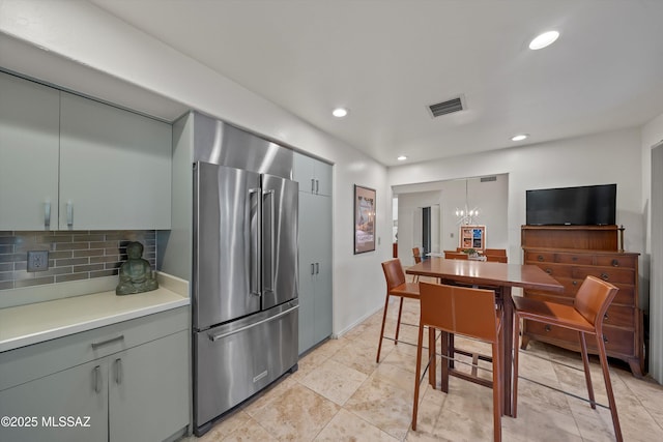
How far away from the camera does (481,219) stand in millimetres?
6605

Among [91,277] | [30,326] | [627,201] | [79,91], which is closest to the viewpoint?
[30,326]

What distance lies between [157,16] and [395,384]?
313 centimetres

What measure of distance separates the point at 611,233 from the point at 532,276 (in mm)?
1900

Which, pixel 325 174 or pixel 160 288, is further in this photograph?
pixel 325 174

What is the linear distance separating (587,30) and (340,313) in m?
3.17

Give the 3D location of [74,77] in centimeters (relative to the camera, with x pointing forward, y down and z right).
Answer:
(132, -79, -142)

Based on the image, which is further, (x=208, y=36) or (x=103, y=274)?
(x=103, y=274)

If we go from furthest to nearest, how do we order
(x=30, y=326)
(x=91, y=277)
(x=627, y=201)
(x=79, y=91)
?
(x=627, y=201)
(x=91, y=277)
(x=79, y=91)
(x=30, y=326)

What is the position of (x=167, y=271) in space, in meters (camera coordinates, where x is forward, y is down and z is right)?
(1.89, 0.40, -1.29)

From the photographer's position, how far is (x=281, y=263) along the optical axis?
2166mm

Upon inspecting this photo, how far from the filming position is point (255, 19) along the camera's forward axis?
1.32 metres

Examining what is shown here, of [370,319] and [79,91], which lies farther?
[370,319]

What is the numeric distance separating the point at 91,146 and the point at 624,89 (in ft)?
12.9

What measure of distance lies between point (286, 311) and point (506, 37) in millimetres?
2535

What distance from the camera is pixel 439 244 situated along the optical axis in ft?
24.1

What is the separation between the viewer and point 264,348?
2.04 metres

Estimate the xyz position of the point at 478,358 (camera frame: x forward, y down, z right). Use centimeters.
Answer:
(223, 128, 136)

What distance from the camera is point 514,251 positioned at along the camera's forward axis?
10.7 feet

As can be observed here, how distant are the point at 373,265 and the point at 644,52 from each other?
10.7ft

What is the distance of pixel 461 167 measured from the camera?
371 centimetres

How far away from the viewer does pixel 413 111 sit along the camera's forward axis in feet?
7.72

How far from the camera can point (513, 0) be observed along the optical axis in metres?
1.19
